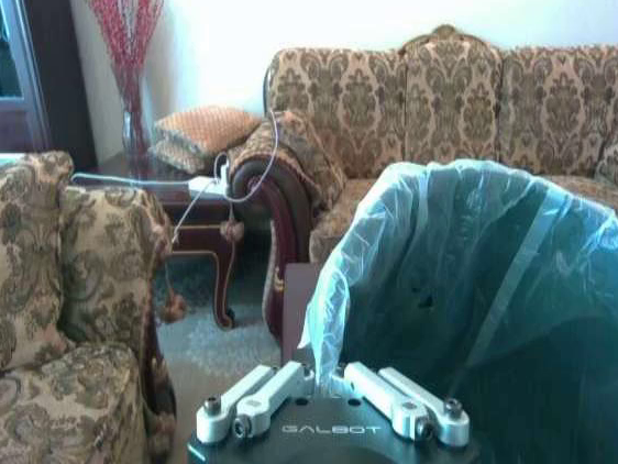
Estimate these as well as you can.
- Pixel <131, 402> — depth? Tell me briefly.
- Maybe 0.79 meters.
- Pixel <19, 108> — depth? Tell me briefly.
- Maybe 1.76 meters.
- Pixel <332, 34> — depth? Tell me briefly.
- Maybe 2.08 meters.
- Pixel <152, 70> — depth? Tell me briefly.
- Maybe 2.11 meters.
